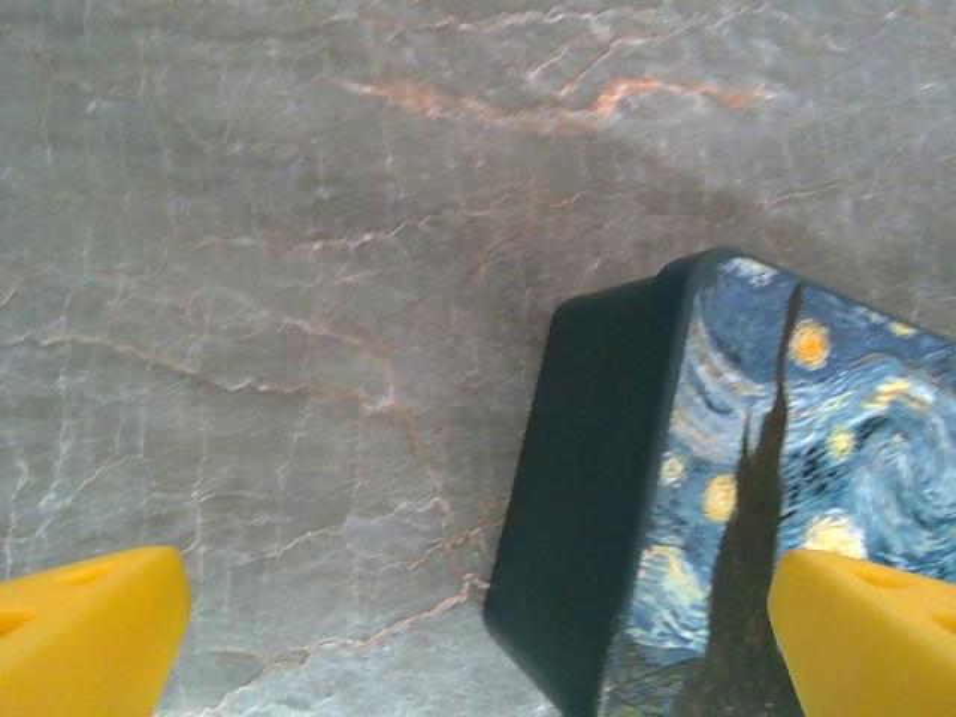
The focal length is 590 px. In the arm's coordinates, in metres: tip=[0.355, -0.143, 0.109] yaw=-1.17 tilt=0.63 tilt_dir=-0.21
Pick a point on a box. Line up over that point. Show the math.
Box: pixel (732, 417)
Spot straight below the gripper: (361, 488)
Gap right in the image: about 0.074 m
Gap up in the image: about 0.023 m
Image right, in the arm's axes = (cos(yaw), sin(yaw)) = (cos(-1.17), sin(-1.17)) = (0.390, -0.921)
Image up, in the arm's axes = (-sin(yaw), cos(yaw)) = (0.921, 0.390)
Move = gap right * image right + gap up * image up = 0.074 * (0.390, -0.921) + 0.023 * (0.921, 0.390) = (0.050, -0.059) m
Target = tip + move = (0.355, -0.143) + (0.050, -0.059) = (0.405, -0.202) m
Distance to move = sqrt(0.050^2 + (-0.059)^2) = 0.077 m
Lined up before moving (within 0.02 m)? 0.077 >= 0.02, so no
